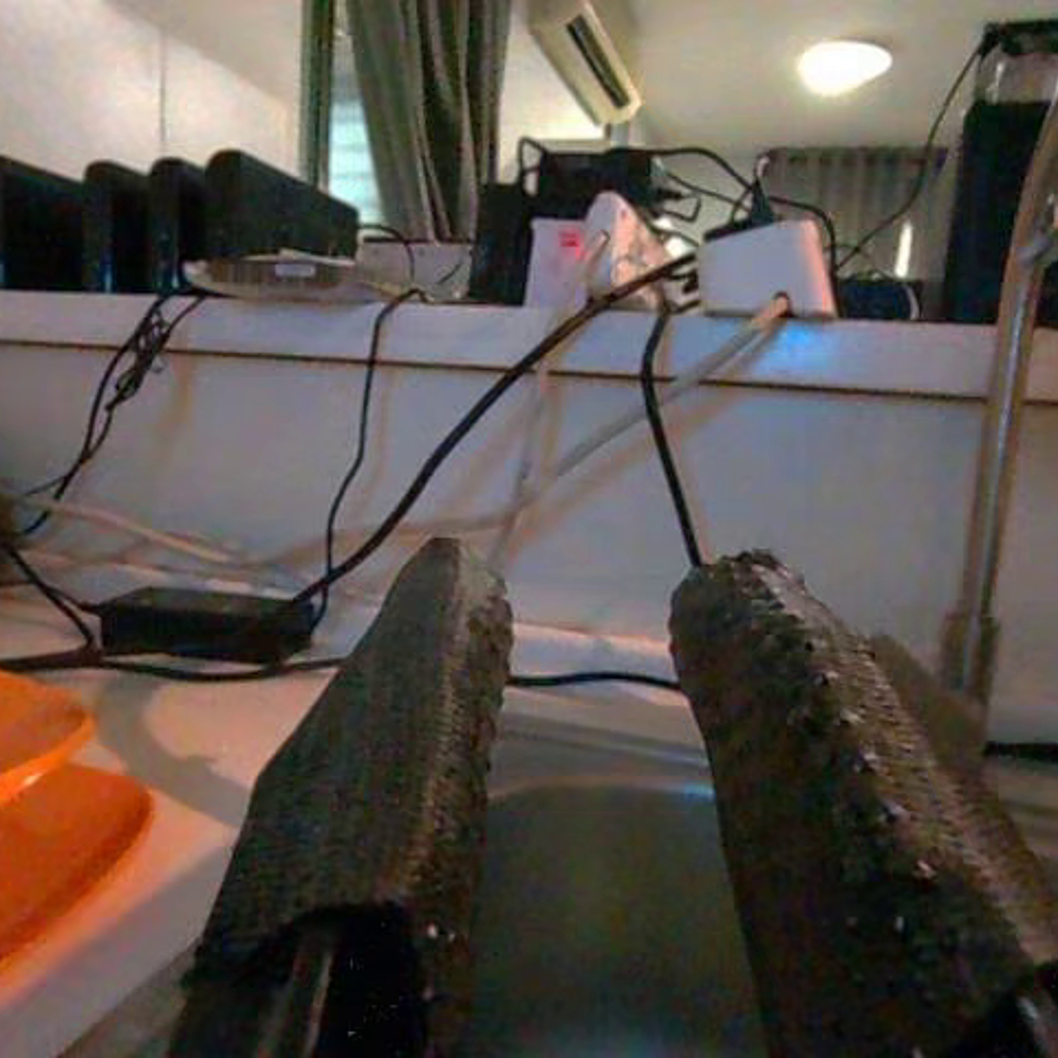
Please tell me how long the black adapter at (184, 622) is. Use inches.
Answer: 5.7 in
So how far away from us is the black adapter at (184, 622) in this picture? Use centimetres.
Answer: 57.8 cm
